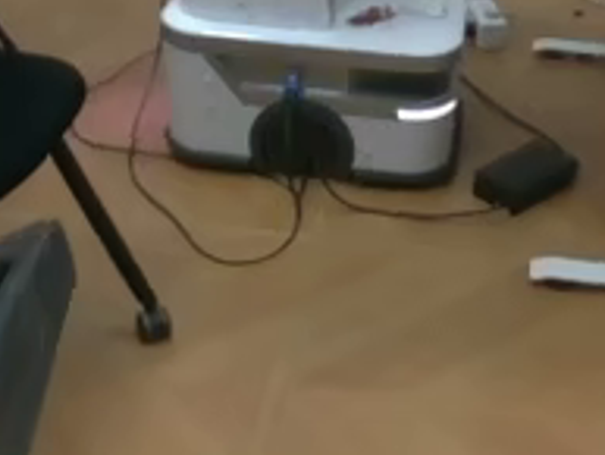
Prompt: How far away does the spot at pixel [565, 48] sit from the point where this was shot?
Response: 2.52 metres

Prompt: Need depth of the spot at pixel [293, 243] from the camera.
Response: 1.84 metres

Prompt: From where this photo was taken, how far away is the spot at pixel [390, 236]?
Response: 1.86 metres

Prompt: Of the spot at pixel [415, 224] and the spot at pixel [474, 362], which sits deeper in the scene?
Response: the spot at pixel [415, 224]

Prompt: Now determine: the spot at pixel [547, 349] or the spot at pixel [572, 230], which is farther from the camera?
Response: the spot at pixel [572, 230]

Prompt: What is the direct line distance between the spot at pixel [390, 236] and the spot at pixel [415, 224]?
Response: 0.06 metres

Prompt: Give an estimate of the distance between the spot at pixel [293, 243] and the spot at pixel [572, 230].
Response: 0.53 metres

